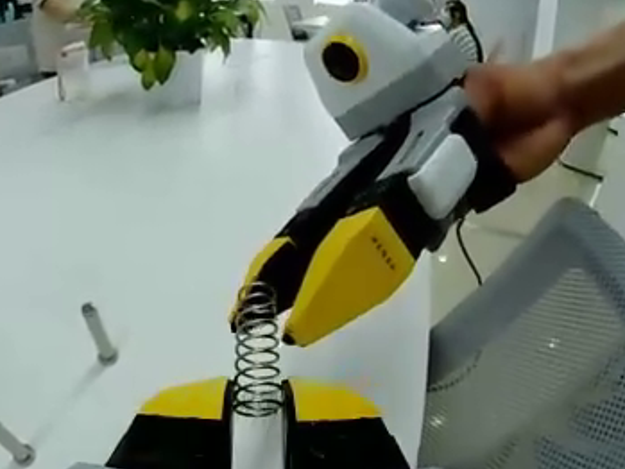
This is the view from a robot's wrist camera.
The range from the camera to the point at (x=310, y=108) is 801 millimetres.
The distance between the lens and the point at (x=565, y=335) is 217 millimetres.
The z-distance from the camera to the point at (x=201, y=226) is 411 millimetres.
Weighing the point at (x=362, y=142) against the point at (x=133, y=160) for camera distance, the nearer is the point at (x=362, y=142).
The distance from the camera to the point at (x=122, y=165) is 509 millimetres.
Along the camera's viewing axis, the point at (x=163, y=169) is 510 millimetres out.
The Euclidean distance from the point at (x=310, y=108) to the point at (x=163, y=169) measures 404 millimetres.
